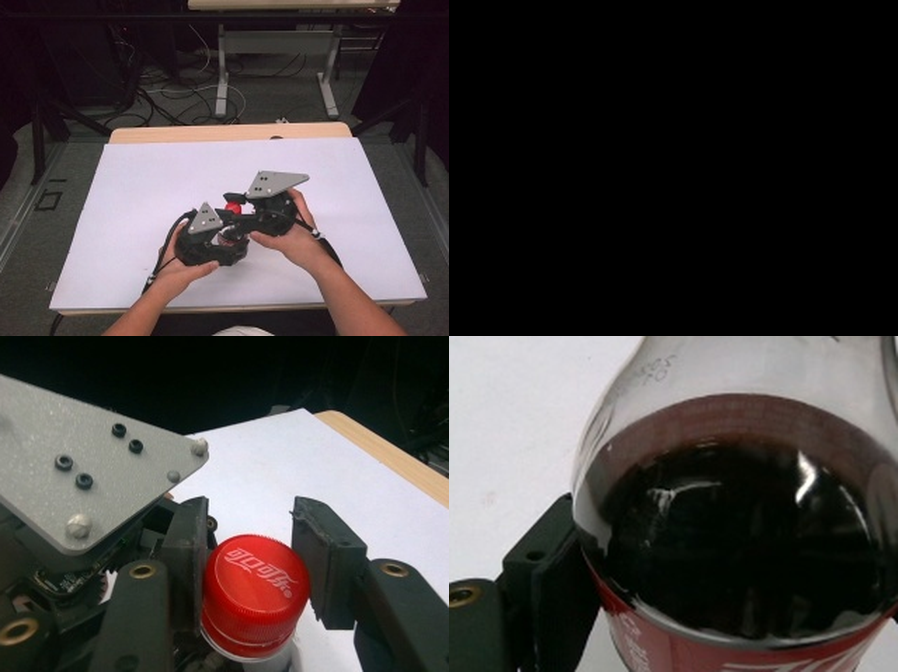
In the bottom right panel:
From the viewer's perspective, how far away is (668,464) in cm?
6.8

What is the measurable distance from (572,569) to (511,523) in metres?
0.187

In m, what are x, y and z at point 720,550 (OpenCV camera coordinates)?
(0.008, 0.007, 0.065)

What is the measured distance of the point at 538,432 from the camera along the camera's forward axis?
30.8 centimetres

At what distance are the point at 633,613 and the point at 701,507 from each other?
22 mm

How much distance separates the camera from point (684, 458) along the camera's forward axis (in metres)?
0.067

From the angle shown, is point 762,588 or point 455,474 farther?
point 455,474

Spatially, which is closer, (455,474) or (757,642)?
(757,642)

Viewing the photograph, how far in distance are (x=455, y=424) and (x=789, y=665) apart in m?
0.314

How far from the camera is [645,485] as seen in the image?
0.069 meters

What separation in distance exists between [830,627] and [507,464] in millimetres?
265

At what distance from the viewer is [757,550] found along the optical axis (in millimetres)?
64

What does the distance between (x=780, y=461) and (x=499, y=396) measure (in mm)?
319

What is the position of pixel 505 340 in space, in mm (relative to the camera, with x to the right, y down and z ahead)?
(-150, -147, 387)

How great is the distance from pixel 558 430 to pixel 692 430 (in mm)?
259

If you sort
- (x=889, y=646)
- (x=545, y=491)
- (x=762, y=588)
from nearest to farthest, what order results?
(x=762, y=588) → (x=889, y=646) → (x=545, y=491)

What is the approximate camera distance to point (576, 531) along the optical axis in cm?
9.0

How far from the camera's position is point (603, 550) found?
0.244 feet

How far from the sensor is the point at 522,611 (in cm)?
7.9

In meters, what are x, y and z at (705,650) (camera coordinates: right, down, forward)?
(0.005, 0.024, 0.068)

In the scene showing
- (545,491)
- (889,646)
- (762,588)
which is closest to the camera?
(762,588)

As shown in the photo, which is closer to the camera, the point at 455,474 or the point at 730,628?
the point at 730,628

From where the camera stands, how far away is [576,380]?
1.142 ft
